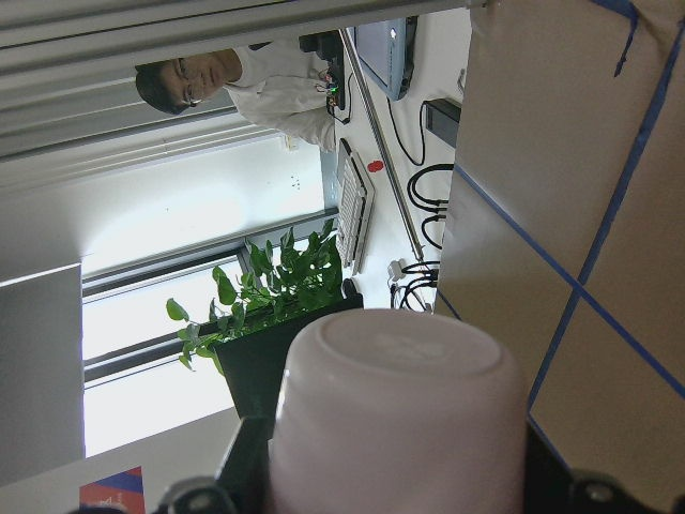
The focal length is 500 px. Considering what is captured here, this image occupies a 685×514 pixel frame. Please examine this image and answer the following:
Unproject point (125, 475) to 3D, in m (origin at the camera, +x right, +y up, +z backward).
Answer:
(-1.104, -1.104, -2.503)

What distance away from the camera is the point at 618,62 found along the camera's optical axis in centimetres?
37.8

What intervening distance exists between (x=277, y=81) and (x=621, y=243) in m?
1.289

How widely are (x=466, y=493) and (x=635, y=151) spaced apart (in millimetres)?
373

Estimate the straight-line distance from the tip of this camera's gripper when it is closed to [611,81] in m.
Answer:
0.360

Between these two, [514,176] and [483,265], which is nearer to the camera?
[514,176]

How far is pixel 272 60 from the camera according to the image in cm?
146.7

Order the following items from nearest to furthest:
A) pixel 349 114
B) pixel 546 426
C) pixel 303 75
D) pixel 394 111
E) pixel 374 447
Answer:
pixel 374 447, pixel 546 426, pixel 394 111, pixel 349 114, pixel 303 75

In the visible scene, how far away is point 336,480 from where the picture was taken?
0.104 m

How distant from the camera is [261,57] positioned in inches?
57.45

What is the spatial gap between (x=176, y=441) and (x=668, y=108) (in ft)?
9.039

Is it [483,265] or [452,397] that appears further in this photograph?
[483,265]

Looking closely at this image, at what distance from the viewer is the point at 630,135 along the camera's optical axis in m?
0.387

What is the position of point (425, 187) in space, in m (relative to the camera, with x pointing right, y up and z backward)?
(0.150, 0.128, -0.925)

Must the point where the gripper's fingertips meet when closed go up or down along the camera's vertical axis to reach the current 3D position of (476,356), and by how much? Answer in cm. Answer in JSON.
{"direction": "up", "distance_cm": 3.4}

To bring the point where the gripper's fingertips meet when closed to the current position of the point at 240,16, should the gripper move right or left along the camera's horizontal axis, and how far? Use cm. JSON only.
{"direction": "left", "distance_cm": 9.8}

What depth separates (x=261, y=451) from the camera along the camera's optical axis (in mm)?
134

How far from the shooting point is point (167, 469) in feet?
8.250

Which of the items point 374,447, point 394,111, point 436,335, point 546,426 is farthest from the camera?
point 394,111

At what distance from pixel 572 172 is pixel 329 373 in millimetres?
422

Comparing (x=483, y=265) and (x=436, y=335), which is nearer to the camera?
(x=436, y=335)

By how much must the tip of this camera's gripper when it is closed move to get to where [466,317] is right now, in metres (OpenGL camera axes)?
(0.170, -0.033, -0.585)

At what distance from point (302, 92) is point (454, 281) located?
1.006 metres

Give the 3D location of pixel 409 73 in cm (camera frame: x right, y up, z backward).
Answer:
(10.9, 30.9, -83.9)

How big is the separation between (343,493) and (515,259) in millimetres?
524

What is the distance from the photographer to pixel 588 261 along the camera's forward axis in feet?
1.545

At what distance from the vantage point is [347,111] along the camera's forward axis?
1210 millimetres
